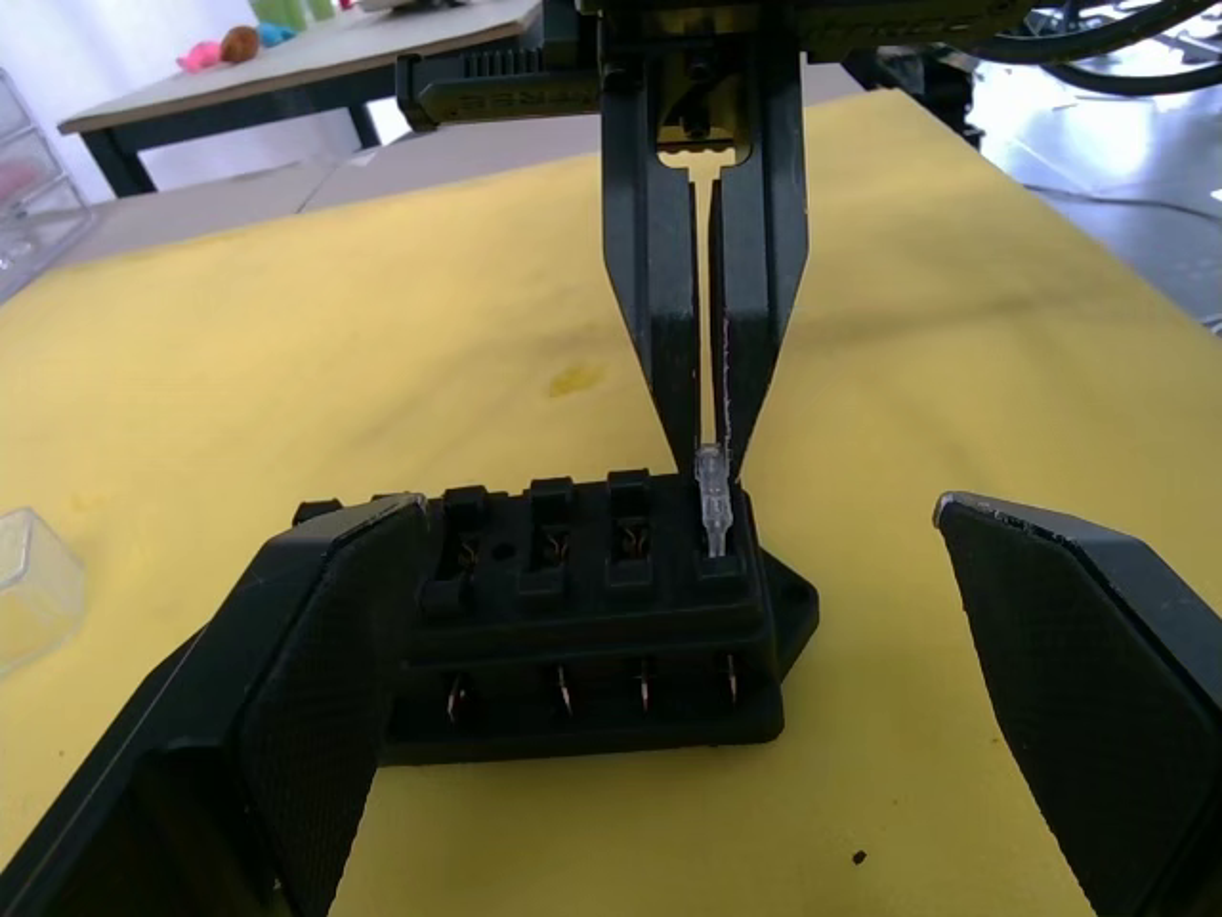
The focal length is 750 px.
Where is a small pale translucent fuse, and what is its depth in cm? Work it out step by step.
Pixel: (711, 459)
Edge pixels: (709, 445), (719, 557)
Apparent span = √((719 - 709)² + (557 - 445)²) = 112 px
Actual span ≈ 1.9 cm
Depth = focal length × actual span / apparent span = 750 × 1.9 / 112 = 12.7 cm
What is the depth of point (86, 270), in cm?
43.9
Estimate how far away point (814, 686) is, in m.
0.128
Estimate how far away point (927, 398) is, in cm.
18.1
